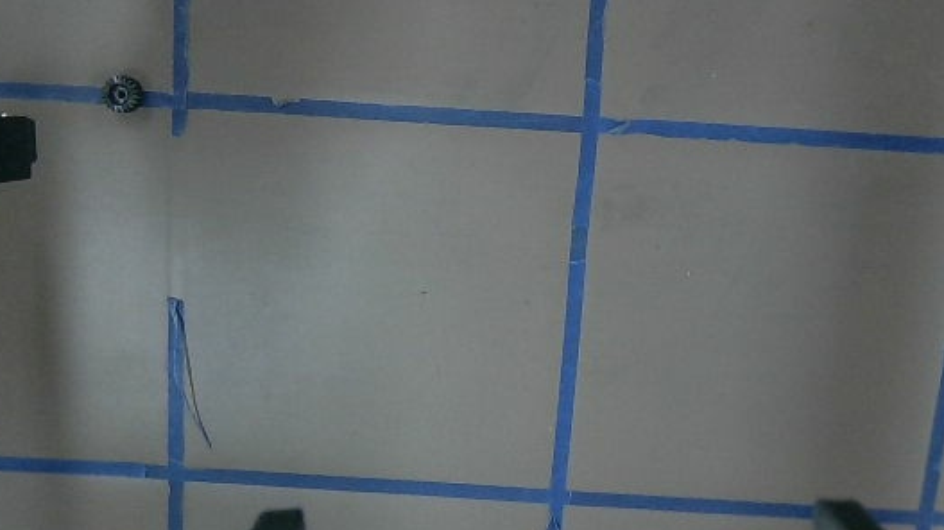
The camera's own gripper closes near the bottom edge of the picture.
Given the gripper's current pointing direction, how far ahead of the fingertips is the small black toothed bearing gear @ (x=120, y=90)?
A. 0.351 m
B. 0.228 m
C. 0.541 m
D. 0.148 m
A
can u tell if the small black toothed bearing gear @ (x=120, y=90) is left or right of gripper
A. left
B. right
A
